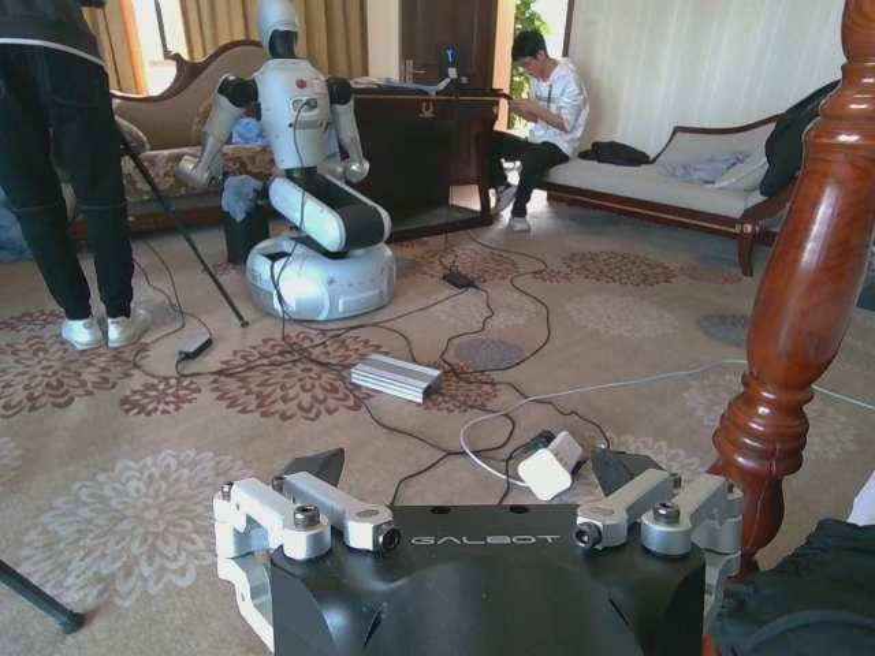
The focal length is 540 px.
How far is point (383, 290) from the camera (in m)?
2.142
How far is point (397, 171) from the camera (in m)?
2.973
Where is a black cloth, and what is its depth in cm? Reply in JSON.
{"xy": [56, 105], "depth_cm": 144.1}
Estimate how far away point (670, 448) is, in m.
1.419
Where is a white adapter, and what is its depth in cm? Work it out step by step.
Location: (548, 468)
Endpoints: (541, 449), (569, 487)
Size in pixels = √((569 - 541)² + (487 - 449)²) = 47 px
Actual size ≈ 10.4 cm
Distance from the camera = focal length · actual size / size in pixels = 540 · 10.4 / 47 = 119.5 cm
